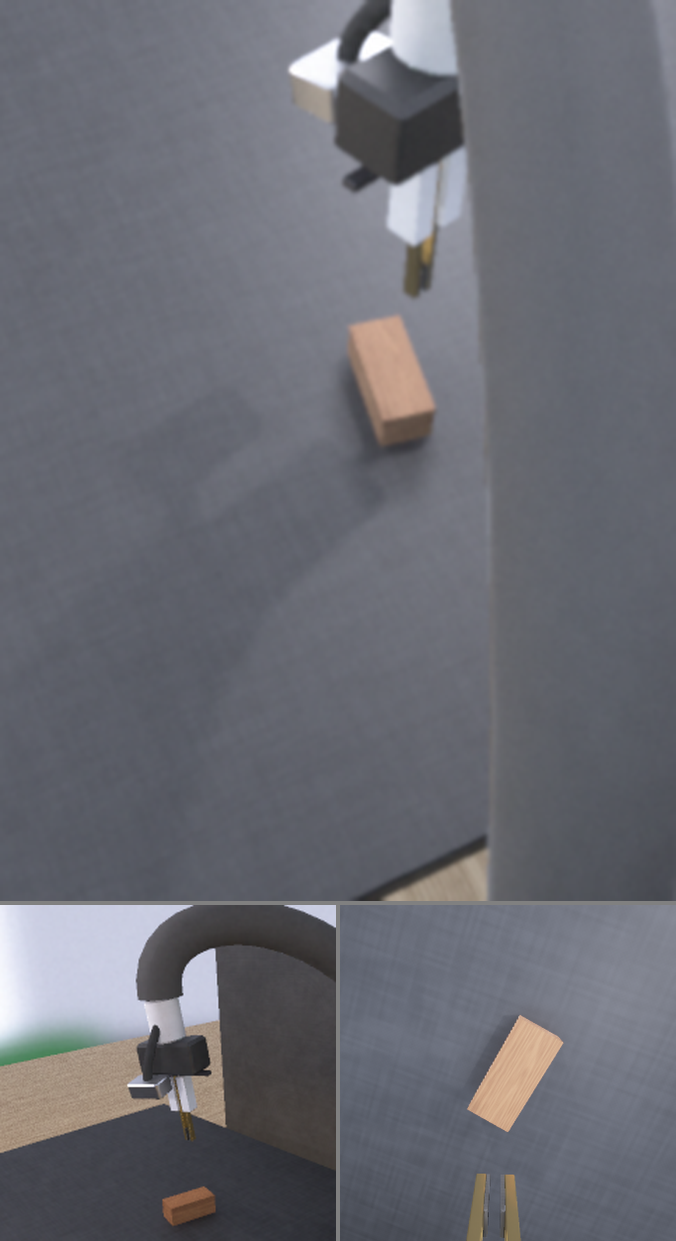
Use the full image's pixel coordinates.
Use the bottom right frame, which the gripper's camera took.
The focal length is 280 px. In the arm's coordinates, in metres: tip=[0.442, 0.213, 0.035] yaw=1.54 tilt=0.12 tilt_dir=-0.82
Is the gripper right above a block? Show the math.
Block: pixel (514, 1073)
Where the gripper would land: (508, 1097)
Offset right in the image: about 0.004 m
Offset up in the image: about 0.018 m
Image right, in the arm's axes = (cos(yaw), sin(yaw)) = (cos(1.54), sin(1.54)) = (0.031, 1.000)
Image up, in the arm's axes = (-sin(yaw), cos(yaw)) = (-1.000, 0.031)
Move = offset right * image right + offset up * image up = 0.004 * (0.031, 1.000) + 0.018 * (-1.000, 0.031) = (-0.018, 0.005) m
Target = tip + move = (0.442, 0.213) + (-0.018, 0.005) = (0.424, 0.218) m
Distance to move = sqrt((-0.018)^2 + 0.005^2) = 0.019 m
Lined up (within 0.02 m)? 0.019 < 0.02, so yes
